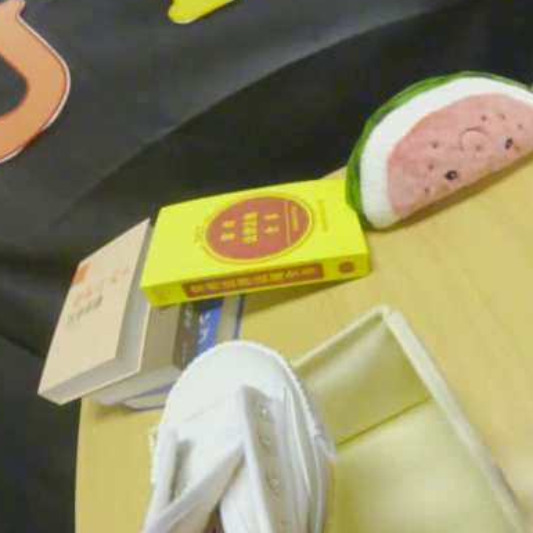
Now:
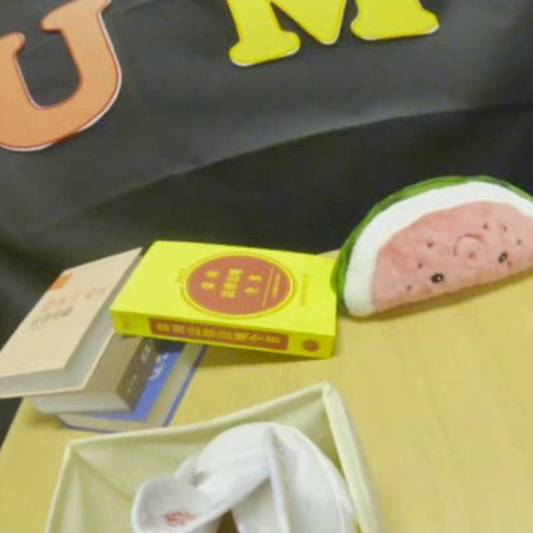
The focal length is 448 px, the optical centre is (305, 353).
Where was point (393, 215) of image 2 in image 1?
[390, 125]
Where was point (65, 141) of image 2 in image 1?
[35, 141]
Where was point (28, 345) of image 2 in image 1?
[71, 344]
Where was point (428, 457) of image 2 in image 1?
[494, 355]
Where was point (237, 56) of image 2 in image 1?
[177, 15]
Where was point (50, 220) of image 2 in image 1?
[48, 220]
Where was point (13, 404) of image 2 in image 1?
[75, 406]
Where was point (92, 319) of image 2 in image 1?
[125, 301]
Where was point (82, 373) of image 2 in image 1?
[133, 355]
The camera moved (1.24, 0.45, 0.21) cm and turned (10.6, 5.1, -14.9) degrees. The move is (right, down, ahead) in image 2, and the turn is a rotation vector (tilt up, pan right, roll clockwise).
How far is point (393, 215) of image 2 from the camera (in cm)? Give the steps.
Match in image 1: (390, 125)
Lens distortion: too large to triangulate
Depth ~ 48.9 cm
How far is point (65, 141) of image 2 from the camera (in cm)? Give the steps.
Match in image 1: (35, 141)
Lens distortion: too large to triangulate
Depth ~ 61.1 cm
